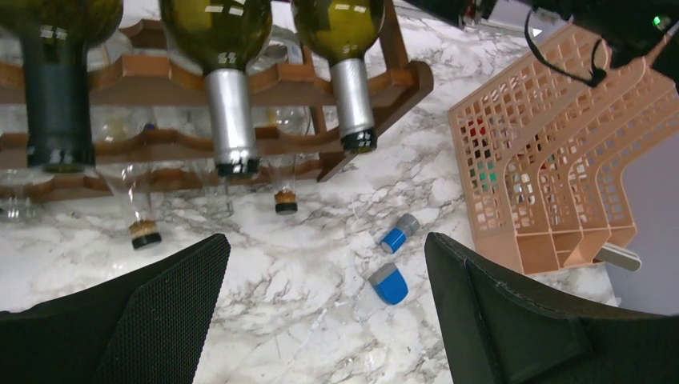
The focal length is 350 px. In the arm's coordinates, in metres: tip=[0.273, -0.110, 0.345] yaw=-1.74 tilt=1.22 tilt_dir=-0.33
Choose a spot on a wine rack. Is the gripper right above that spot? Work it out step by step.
Wine rack: pixel (142, 82)
Going straight down, the gripper lands at: (232, 287)
Offset right in the image ≈ -0.093 m
Offset up in the image ≈ 0.107 m
Image right, in the arm's axes = (cos(yaw), sin(yaw)) = (cos(-1.74), sin(-1.74)) = (-0.168, -0.986)
Image up, in the arm's axes = (-sin(yaw), cos(yaw)) = (0.986, -0.168)
Move = offset right · image right + offset up · image up = -0.093 · (-0.168, -0.986) + 0.107 · (0.986, -0.168) = (0.121, 0.074) m
Goal = tip + move = (0.273, -0.110) + (0.121, 0.074) = (0.394, -0.036) m
Distance to move = √(0.121² + 0.074²) = 0.142 m
Lined up (within 0.02 m)? 0.142 ≥ 0.02, so no
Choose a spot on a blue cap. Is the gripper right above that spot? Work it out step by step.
Blue cap: pixel (387, 282)
Going straight down, the gripper lands at: (232, 287)
Offset right in the image ≈ 0.212 m
Offset up in the image ≈ 0.010 m
Image right, in the arm's axes = (cos(yaw), sin(yaw)) = (cos(-1.74), sin(-1.74)) = (-0.168, -0.986)
Image up, in the arm's axes = (-sin(yaw), cos(yaw)) = (0.986, -0.168)
Move = offset right · image right + offset up · image up = 0.212 · (-0.168, -0.986) + 0.010 · (0.986, -0.168) = (-0.026, -0.211) m
Goal = tip + move = (0.273, -0.110) + (-0.026, -0.211) = (0.247, -0.321) m
Distance to move = √((-0.026)² + (-0.211)²) = 0.213 m
Lined up (within 0.02 m)? 0.213 ≥ 0.02, so no
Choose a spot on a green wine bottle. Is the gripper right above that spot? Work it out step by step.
Green wine bottle: pixel (60, 27)
Going straight down, the gripper lands at: (232, 287)
Offset right in the image ≈ -0.133 m
Offset up in the image ≈ 0.118 m
Image right, in the arm's axes = (cos(yaw), sin(yaw)) = (cos(-1.74), sin(-1.74)) = (-0.168, -0.986)
Image up, in the arm's axes = (-sin(yaw), cos(yaw)) = (0.986, -0.168)
Move = offset right · image right + offset up · image up = -0.133 · (-0.168, -0.986) + 0.118 · (0.986, -0.168) = (0.139, 0.111) m
Goal = tip + move = (0.273, -0.110) + (0.139, 0.111) = (0.412, 0.001) m
Distance to move = √(0.139² + 0.111²) = 0.178 m
Lined up (within 0.02 m)? 0.178 ≥ 0.02, so no
